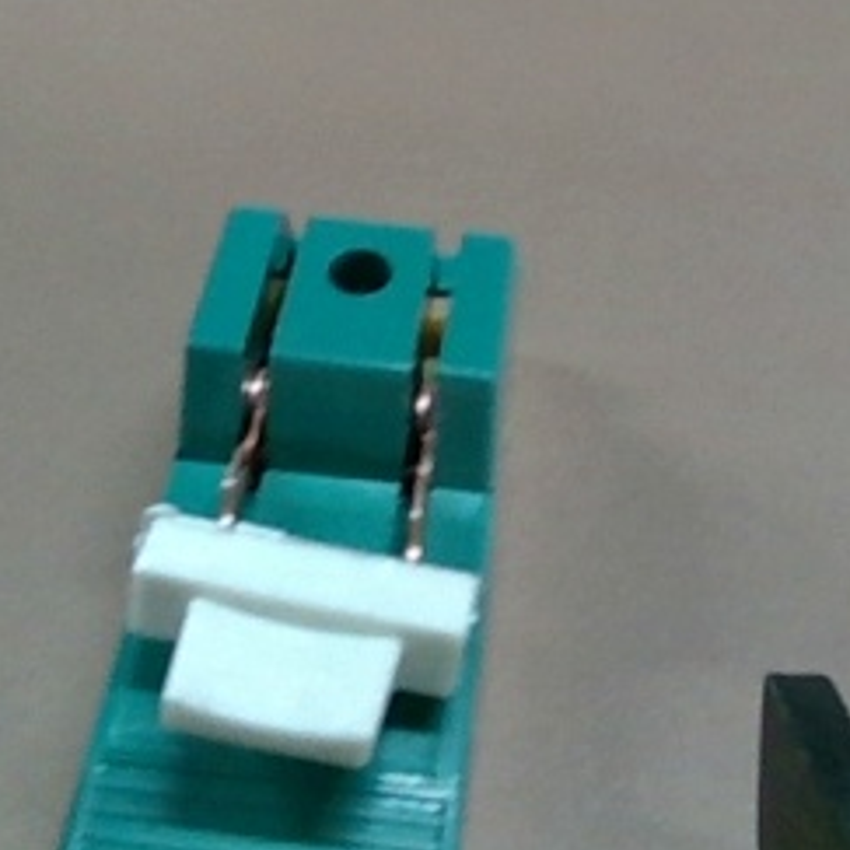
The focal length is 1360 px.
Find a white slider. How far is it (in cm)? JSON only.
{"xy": [295, 634], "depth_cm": 14.8}
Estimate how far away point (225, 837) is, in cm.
14.7
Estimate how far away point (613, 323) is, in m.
0.244
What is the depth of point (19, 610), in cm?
19.7
